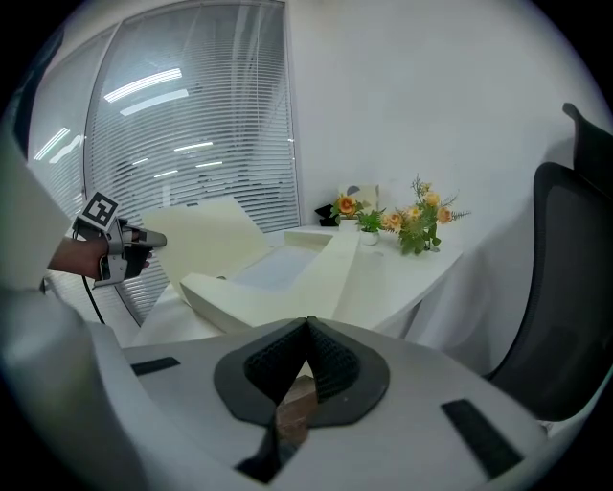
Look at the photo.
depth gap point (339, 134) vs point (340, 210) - 6.9 in
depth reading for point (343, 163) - 27.0 in
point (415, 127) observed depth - 13.5 in
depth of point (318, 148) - 24.4 in
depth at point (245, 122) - 20.2 in
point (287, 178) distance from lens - 26.3 in
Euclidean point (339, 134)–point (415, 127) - 14.8 in
